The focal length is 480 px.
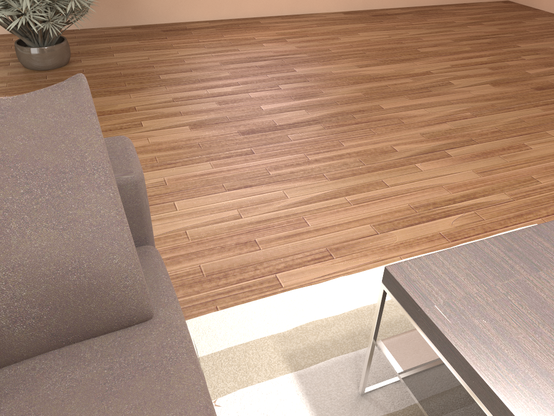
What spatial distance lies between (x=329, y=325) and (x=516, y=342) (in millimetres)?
825

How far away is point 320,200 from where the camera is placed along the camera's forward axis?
2.53 m

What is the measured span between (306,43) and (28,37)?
253 centimetres

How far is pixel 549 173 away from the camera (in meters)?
2.84

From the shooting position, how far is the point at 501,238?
1382mm

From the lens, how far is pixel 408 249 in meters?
2.21

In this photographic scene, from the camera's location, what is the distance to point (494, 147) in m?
3.09

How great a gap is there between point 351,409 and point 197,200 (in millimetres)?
1346

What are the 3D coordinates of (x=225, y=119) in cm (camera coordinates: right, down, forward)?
(-36, -61, 331)

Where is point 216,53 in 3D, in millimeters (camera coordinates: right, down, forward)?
(-572, -1445, 4505)

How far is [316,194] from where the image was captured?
2574 millimetres

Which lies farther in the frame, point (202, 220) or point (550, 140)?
point (550, 140)

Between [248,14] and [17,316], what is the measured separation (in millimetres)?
5349

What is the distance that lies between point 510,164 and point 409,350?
1950 mm

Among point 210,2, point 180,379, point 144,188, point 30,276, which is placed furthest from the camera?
point 210,2

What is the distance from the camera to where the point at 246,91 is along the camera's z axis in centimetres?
376

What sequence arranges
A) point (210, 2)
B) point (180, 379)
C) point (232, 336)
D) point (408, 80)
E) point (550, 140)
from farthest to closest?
point (210, 2) → point (408, 80) → point (550, 140) → point (232, 336) → point (180, 379)

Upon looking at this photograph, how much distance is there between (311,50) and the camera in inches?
184

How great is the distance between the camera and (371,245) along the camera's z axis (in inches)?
87.8

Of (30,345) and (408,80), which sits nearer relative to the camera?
(30,345)

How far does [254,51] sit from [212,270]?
10.1 ft

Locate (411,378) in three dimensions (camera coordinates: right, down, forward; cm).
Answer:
(37, 47, 133)

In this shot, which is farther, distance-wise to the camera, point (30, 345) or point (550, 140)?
point (550, 140)
